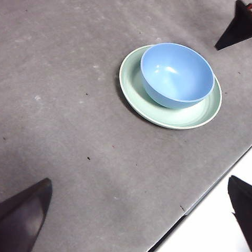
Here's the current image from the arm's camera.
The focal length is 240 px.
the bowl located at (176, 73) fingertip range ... 38.4 centimeters.
